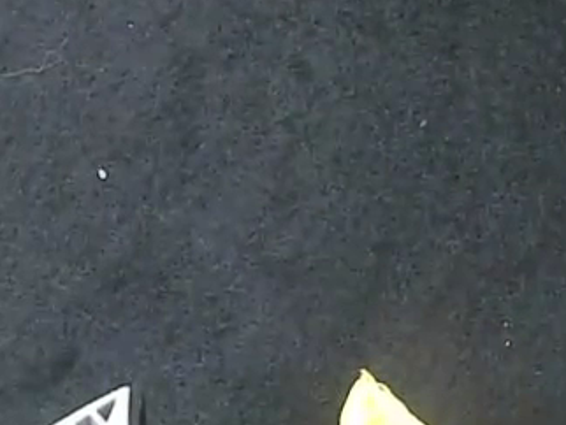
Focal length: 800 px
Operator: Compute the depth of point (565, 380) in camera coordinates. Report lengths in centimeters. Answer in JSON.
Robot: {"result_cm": 17.6}
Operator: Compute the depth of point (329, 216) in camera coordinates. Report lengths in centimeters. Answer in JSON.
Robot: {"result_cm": 18.9}
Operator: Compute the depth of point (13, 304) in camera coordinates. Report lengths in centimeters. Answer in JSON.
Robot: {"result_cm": 18.1}
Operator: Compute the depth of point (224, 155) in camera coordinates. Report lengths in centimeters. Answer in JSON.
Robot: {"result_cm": 19.4}
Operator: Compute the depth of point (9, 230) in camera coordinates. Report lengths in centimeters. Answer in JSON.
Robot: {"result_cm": 18.7}
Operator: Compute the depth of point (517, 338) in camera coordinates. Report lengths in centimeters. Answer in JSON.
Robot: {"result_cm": 17.9}
